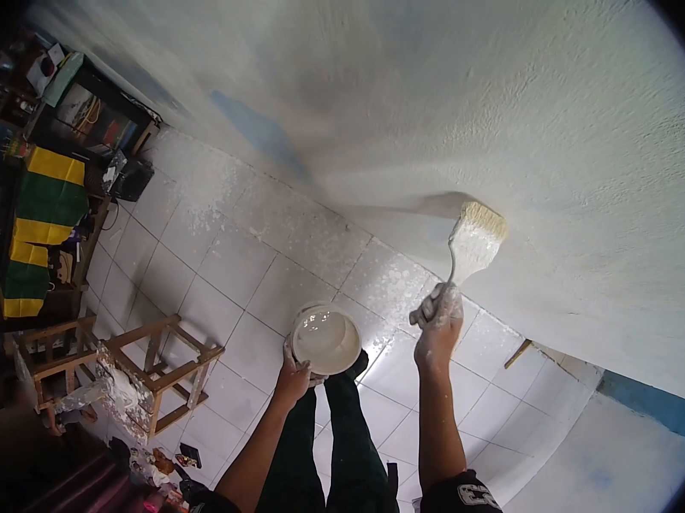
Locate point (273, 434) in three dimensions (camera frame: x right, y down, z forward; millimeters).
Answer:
(-116, 297, 356)

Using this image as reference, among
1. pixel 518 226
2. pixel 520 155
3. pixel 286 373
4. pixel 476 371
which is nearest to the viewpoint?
pixel 520 155

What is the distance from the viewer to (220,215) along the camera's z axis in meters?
1.079

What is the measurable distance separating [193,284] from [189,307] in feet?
0.383

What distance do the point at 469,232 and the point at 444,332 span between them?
0.133 meters

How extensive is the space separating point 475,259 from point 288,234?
86.4 cm

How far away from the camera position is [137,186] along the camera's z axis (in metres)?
1.013

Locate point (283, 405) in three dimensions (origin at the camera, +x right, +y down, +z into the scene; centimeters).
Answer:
(-10.3, 25.8, 39.8)

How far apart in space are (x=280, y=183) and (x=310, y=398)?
87.1 centimetres

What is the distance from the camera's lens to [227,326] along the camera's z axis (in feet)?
3.463

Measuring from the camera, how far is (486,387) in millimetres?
1010

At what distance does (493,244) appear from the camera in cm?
31.4

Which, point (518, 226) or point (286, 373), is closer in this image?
point (518, 226)

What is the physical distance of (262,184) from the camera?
1092 mm

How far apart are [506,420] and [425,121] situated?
1.486 metres

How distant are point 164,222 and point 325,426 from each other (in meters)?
1.245

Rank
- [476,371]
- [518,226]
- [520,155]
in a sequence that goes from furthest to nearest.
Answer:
1. [476,371]
2. [518,226]
3. [520,155]

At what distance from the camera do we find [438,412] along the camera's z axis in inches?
12.13

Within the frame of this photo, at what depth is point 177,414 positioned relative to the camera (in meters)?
0.801

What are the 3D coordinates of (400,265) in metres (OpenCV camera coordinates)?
(0.237, 0.036, 1.064)

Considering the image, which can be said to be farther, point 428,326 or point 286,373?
point 286,373

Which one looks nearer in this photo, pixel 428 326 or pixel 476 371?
pixel 428 326

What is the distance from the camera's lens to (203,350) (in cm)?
94.4
